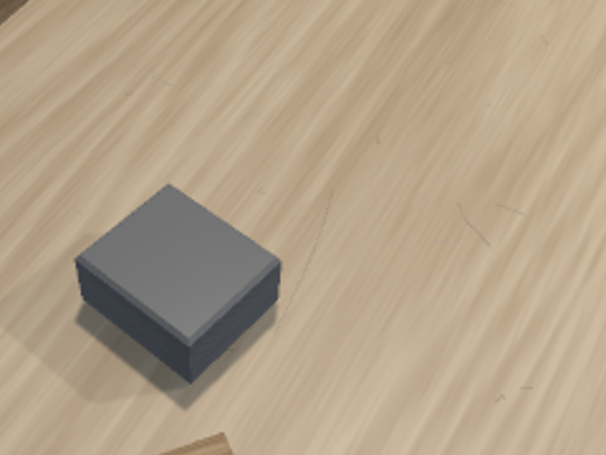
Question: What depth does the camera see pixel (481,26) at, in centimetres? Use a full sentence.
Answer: The camera's distance to pixel (481,26) comes out to 34.2cm.

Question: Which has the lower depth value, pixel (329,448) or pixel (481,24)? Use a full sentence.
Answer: Of pixel (329,448) and pixel (481,24), nearest the camera position is pixel (329,448).

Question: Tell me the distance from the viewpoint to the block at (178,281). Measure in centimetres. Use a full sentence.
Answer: The distance from the camera to the block at (178,281) is 23.4cm.

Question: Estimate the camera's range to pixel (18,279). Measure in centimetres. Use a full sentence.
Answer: The depth of pixel (18,279) is 25.6cm.

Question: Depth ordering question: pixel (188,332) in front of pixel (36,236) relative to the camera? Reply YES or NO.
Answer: YES.

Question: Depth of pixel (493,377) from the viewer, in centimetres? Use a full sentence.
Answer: Pixel (493,377) has a depth from the camera of 24.8cm.

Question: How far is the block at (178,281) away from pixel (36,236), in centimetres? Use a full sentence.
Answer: The vector from the block at (178,281) to pixel (36,236) has a length of 5.7cm.

